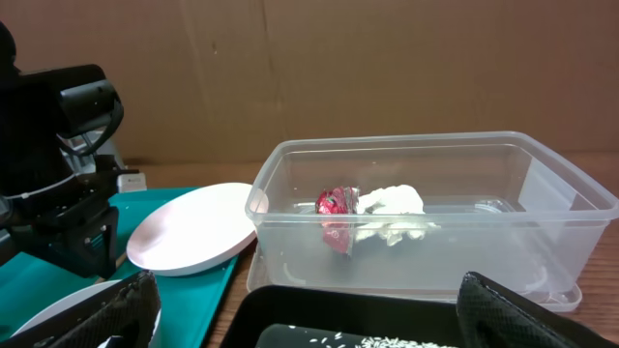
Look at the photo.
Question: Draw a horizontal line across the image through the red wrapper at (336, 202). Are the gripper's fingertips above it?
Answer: no

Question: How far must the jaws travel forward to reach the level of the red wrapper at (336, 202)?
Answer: roughly 28.2 cm

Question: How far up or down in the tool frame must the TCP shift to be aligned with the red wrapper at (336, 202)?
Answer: 13.2 cm down

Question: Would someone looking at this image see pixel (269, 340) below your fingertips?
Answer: yes

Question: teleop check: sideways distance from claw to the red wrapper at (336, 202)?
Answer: 3.6 cm right

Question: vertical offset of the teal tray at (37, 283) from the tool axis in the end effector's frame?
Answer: 20.7 cm down

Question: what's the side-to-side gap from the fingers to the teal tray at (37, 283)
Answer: 32.7 cm left

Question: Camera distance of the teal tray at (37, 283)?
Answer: roughly 37.5 cm

